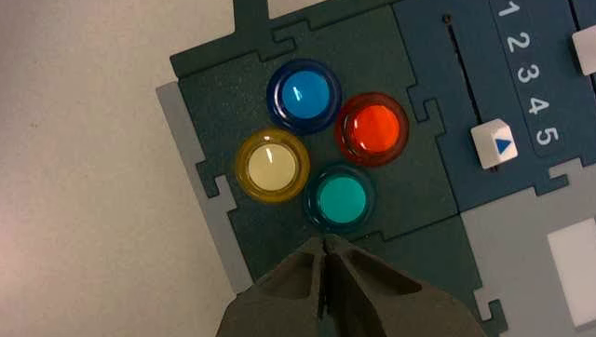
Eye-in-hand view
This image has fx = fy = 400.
(1) Along the viewing direction, how far away is the blue button @ 305,95? (in centimetres)
Solution: 16.7 cm.
(2) Taking depth into account, what's the distance between the yellow button @ 272,166 and the blue button @ 305,95? (in centimetres)
Solution: 3.3 cm.
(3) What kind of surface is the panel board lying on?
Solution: A plain, pale surface
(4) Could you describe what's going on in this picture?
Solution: A dark gripper reaches in from the bottom of the view towards a board made of interlocking, puzzle-like panels. The board has four round buttons in blue, red, yellow and green, and beside them a slider with a white handle next to the numbers 1 to 5. A pale, plain surface fills the left side.
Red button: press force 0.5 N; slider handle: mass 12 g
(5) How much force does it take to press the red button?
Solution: 0.5 N
(6) camera to the yellow button @ 272,166 distance pls
(in centimetres)
Solution: 17.0 cm.
